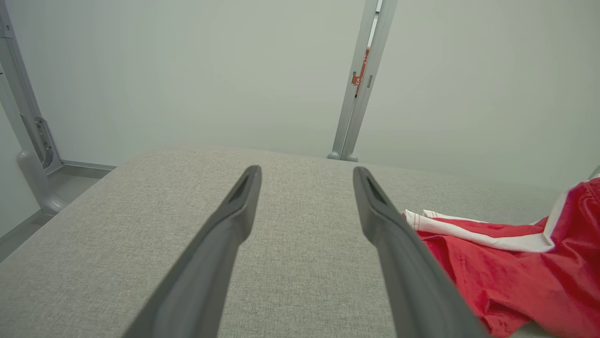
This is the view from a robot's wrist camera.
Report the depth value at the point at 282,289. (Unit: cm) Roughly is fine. Around 21 cm.
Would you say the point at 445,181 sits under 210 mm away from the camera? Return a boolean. False
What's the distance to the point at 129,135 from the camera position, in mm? Its depth is about 758 mm.
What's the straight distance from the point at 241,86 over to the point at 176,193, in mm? Straight line: 457 mm.
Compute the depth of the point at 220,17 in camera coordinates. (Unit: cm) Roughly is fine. Around 60 cm.
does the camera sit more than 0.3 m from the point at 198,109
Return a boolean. True
